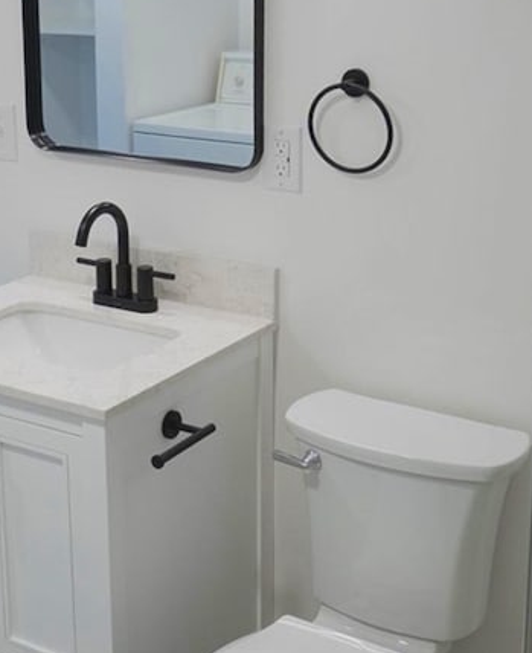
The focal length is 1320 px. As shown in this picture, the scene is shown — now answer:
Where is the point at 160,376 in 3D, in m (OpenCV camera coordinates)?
(-0.18, 0.09, 2.31)

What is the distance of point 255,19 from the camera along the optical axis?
8.06 feet

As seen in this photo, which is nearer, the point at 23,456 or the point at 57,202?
the point at 23,456

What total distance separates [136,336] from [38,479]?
43 cm

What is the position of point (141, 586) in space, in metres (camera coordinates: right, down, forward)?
(-0.22, 0.46, 2.36)

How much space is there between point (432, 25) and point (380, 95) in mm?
163

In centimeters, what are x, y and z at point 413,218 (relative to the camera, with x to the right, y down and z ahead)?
(27, -20, 240)

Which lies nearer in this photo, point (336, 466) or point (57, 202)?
point (336, 466)

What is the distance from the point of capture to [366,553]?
237 cm

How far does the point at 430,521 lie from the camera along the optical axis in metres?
2.28

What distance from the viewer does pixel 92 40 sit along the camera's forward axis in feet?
8.94

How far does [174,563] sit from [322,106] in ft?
2.91

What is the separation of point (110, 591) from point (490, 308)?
0.82m

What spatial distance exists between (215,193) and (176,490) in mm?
603

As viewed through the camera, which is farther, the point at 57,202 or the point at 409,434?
the point at 57,202

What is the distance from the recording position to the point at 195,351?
2437 mm

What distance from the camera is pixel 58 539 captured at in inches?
91.2

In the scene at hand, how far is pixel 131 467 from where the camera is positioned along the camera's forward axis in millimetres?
2274

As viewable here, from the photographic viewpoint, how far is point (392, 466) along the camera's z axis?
2.27 metres

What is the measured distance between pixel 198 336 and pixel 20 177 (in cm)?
65

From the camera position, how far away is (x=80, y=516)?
2269mm
